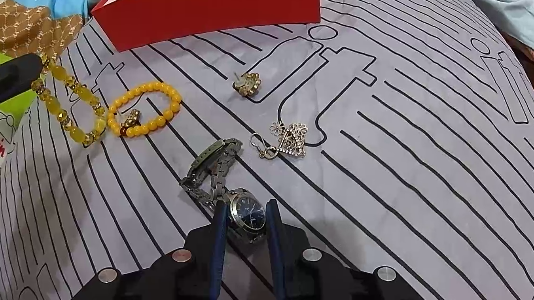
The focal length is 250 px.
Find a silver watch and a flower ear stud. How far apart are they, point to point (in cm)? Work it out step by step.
Silver watch: at (246, 217), depth ~ 11.7 cm
Flower ear stud: at (246, 83), depth ~ 17.3 cm
Offset across the image ~ 8.1 cm
Depth offset = 17.3 - 11.7 = 5.6 cm
Total distance = sqrt(offset across the image**2 + depth offset**2) = sqrt(8.1**2 + 5.6**2) = 9.8 cm
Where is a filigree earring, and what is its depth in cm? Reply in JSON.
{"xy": [286, 138], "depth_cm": 15.0}
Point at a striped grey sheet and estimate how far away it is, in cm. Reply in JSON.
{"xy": [404, 160], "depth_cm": 12.5}
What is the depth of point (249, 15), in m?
0.199
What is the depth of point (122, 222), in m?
0.147
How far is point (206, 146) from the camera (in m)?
0.160
